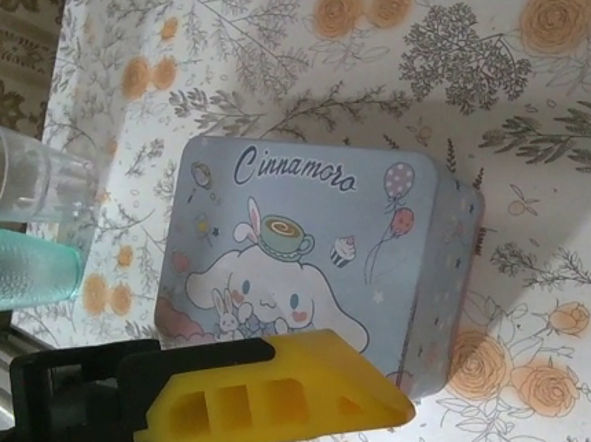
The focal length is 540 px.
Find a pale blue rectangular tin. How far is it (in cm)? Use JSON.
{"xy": [315, 265], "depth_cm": 27.6}
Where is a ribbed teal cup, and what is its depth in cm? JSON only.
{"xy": [11, 268], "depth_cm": 45.4}
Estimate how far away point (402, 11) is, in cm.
33.9
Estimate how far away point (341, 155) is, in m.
0.269
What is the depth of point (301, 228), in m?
0.281
